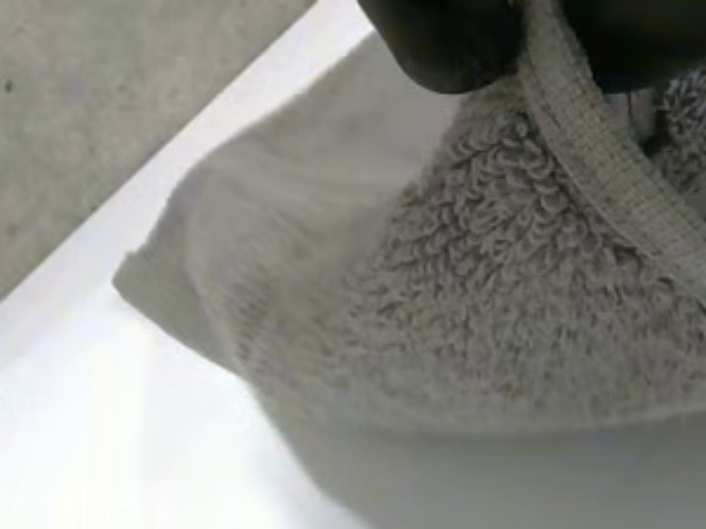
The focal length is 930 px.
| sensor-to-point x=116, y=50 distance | 65.8 cm |
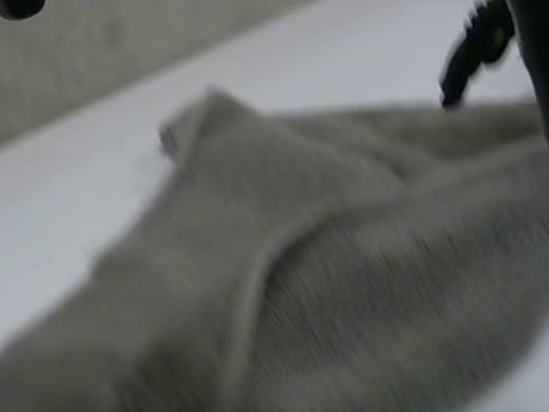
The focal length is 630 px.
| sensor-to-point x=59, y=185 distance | 54.6 cm |
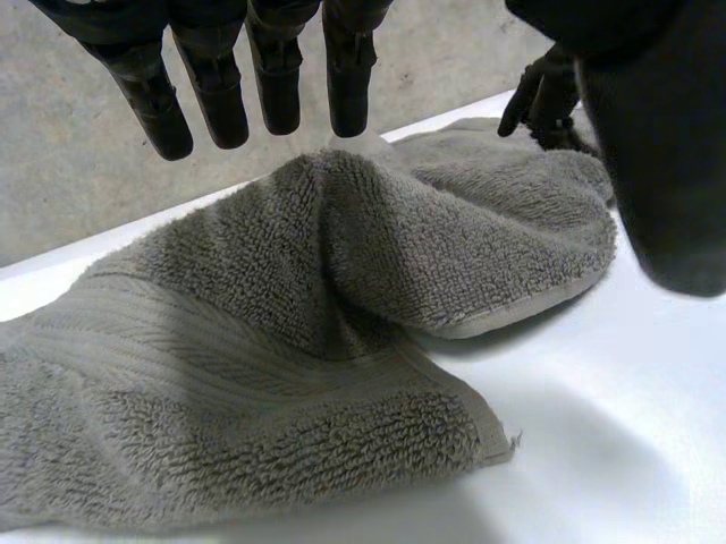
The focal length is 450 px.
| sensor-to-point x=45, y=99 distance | 58.3 cm |
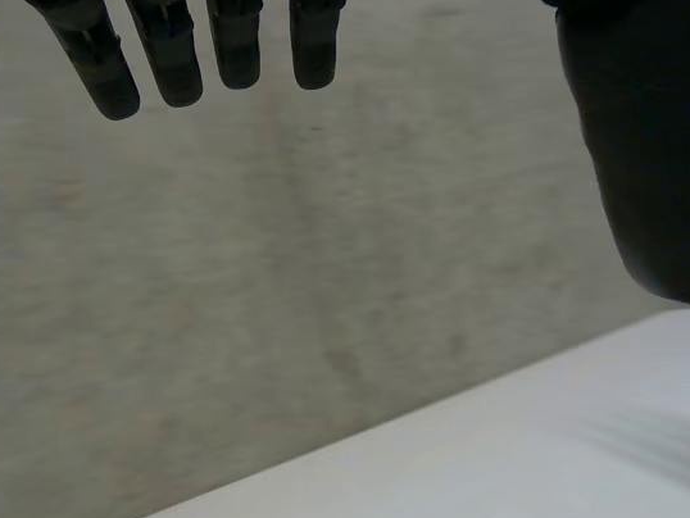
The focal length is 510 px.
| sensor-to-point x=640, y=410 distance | 58.3 cm |
